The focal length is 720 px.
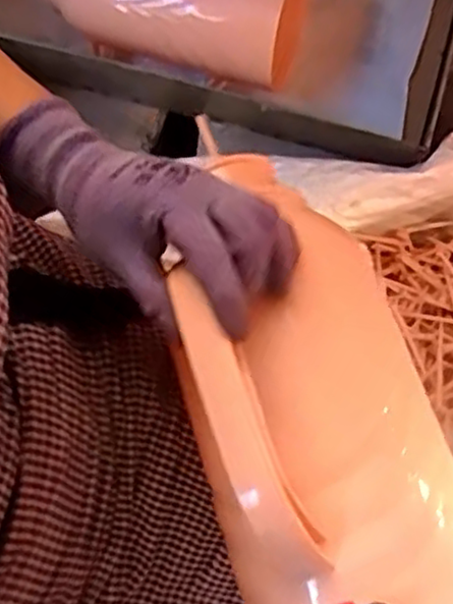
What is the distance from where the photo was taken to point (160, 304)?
38.7cm

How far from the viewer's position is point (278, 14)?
0.749m

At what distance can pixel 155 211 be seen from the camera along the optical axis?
1.223 ft

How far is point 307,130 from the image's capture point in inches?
30.31

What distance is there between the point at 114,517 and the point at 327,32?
594 mm

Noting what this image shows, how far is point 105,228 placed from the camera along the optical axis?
1.267 feet

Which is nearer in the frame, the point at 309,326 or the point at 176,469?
the point at 309,326

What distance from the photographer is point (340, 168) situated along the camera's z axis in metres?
0.746

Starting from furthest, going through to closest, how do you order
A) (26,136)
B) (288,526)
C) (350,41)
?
1. (350,41)
2. (26,136)
3. (288,526)

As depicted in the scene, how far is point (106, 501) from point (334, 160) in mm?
436

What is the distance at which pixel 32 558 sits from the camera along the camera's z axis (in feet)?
1.306

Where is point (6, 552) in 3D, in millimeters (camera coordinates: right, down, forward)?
(-117, 133, 378)

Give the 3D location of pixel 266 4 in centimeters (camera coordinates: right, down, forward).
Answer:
(4.1, -29.7, 74.8)

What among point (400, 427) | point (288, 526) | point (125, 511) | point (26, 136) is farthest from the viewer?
point (125, 511)

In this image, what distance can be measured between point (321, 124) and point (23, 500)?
516 mm

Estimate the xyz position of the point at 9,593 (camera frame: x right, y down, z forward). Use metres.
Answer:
(-0.118, 0.159, 0.387)

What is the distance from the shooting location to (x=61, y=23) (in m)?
0.817

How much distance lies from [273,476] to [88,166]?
0.189 metres

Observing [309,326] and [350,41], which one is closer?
[309,326]

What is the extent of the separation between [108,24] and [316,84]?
0.234 meters

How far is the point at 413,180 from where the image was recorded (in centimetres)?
72.5

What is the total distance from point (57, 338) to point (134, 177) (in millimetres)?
124

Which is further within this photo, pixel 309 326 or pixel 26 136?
pixel 309 326
